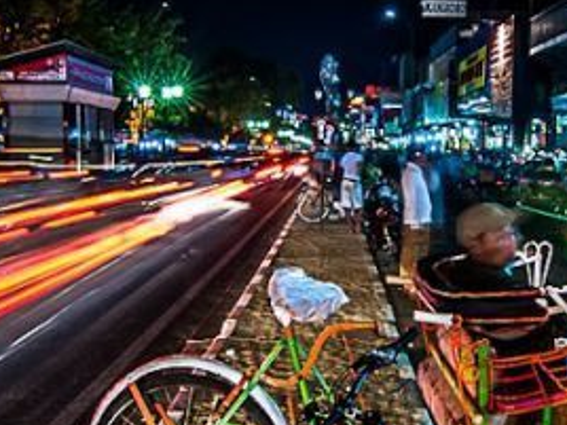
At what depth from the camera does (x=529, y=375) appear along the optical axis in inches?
123

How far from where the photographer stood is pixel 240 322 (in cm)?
881

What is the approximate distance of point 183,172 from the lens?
171 ft

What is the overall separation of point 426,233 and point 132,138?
58888 mm

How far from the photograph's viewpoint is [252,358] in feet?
23.9

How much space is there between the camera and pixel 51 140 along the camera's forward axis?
125ft

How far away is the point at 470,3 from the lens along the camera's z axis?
70593 mm

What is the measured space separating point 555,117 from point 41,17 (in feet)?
96.6

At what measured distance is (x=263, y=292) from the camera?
1073 cm

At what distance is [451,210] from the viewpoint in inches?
943

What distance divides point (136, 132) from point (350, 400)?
6935cm

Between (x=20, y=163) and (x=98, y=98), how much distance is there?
7.55 meters

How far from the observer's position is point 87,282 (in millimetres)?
12379

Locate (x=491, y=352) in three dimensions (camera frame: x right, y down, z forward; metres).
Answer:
(0.88, 0.59, 3.24)

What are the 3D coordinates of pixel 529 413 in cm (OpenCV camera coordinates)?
(106, 86, 326)

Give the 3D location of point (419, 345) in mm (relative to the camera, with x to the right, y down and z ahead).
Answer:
(1317, 1274, 7429)

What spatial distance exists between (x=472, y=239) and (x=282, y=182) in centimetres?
3982
